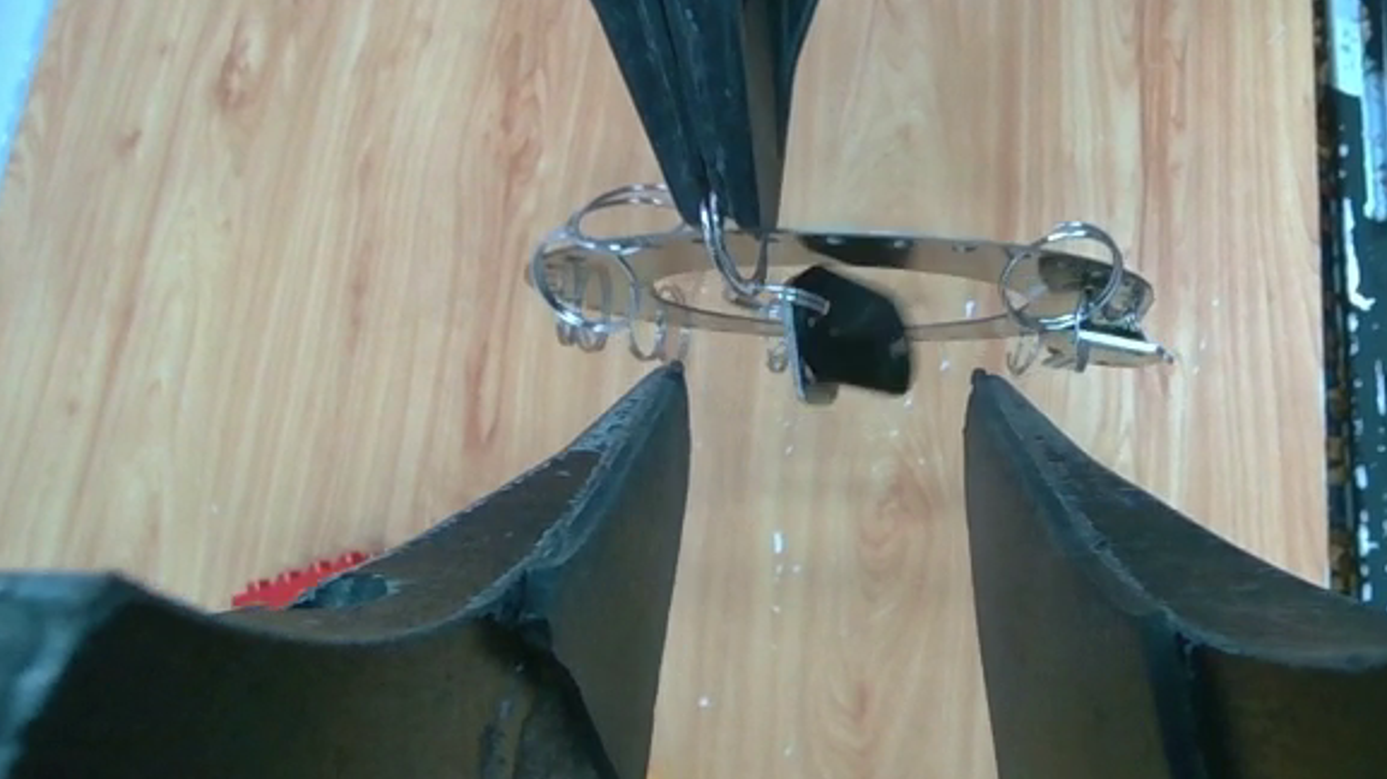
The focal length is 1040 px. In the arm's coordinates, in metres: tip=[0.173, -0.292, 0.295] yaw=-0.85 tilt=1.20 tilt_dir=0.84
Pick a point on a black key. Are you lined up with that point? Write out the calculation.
Black key: pixel (849, 337)
Going straight down, the gripper lands at: (1029, 517)
Gap right in the picture ≈ -0.005 m
Gap up in the picture ≈ 0.015 m
Picture right, in the arm's axes = (cos(yaw), sin(yaw)) = (cos(-0.85), sin(-0.85)) = (0.660, -0.751)
Picture up, in the arm's axes = (-sin(yaw), cos(yaw)) = (0.751, 0.660)
Move = gap right × picture right + gap up × picture up = -0.005 × (0.660, -0.751) + 0.015 × (0.751, 0.660) = (0.008, 0.014) m
New position = tip + move = (0.173, -0.292) + (0.008, 0.014) = (0.181, -0.278) m
Distance to move = √(0.008² + 0.014²) = 0.016 m
Lined up (within 0.02 m)? 0.016 < 0.02, so yes
